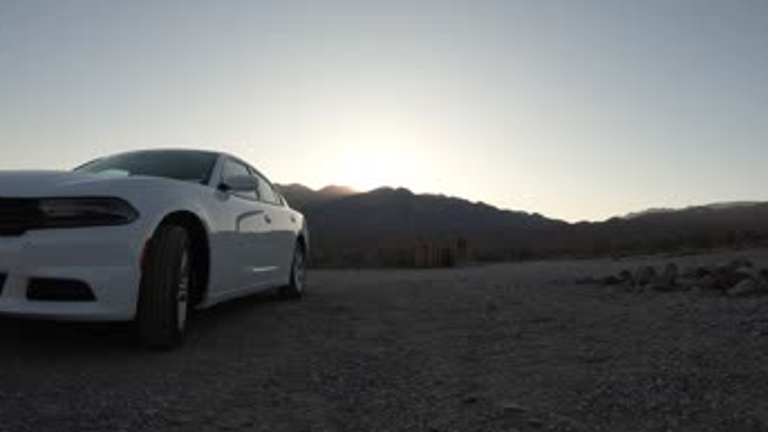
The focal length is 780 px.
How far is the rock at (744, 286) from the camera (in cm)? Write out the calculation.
Opposite edges: (727, 292), (761, 286)
Real size ≈ 29.0 cm
Size in pixels = sqrt((761 - 727)^2 + (292 - 286)^2) = 35 px
Distance from the camera = focal length * real size / size in pixels = 780 * 29.0 / 35 = 646.3 cm
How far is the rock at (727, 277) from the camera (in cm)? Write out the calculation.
Opposite edges: (711, 284), (744, 268)
Real size ≈ 34.0 cm
Size in pixels = sqrt((744 - 711)^2 + (284 - 268)^2) = 37 px
Distance from the camera = focal length * real size / size in pixels = 780 * 34.0 / 37 = 716.8 cm
